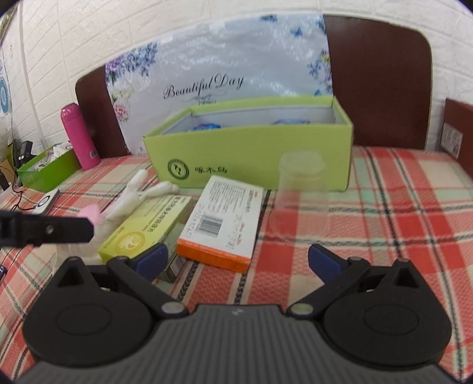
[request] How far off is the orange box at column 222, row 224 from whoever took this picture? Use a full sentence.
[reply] The range from the camera to the orange box at column 222, row 224 is 21.1 centimeters.
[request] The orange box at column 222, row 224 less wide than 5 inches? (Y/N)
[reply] Y
